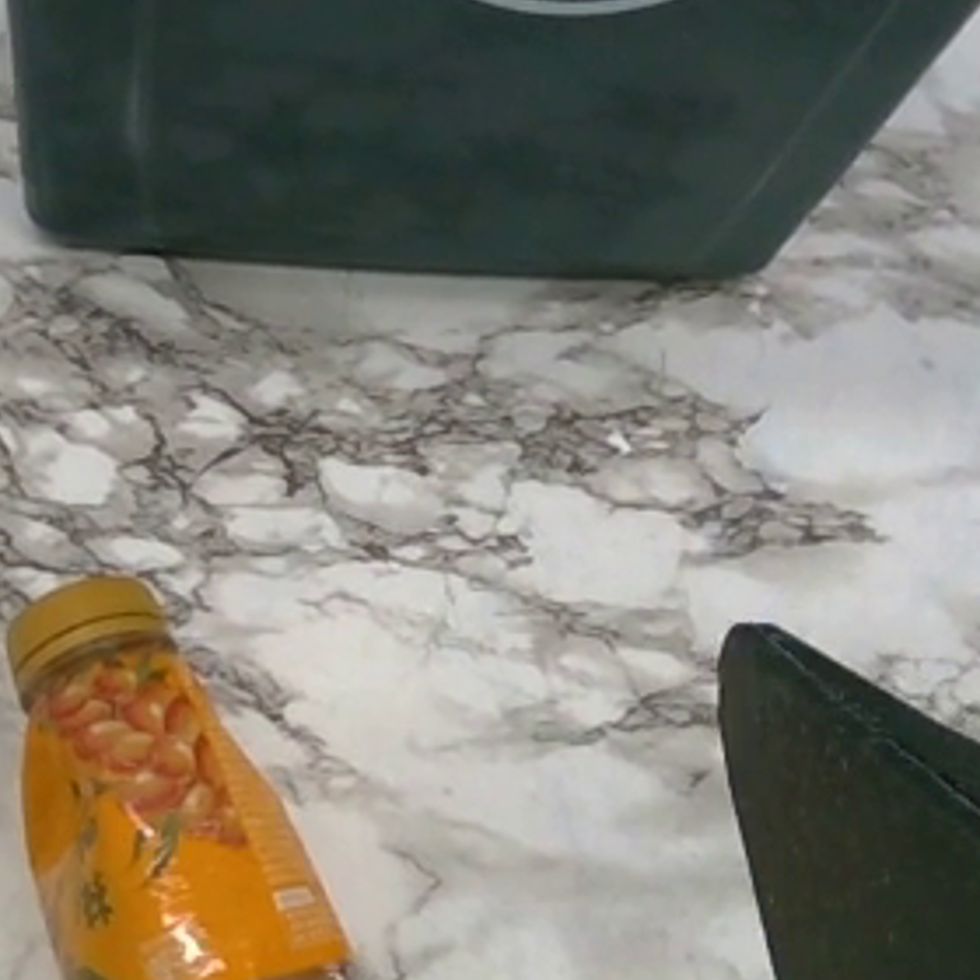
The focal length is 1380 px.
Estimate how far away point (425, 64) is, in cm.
36.8
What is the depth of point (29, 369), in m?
0.416
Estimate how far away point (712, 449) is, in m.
0.451
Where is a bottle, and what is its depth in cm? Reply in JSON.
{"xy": [187, 904], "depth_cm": 28.3}
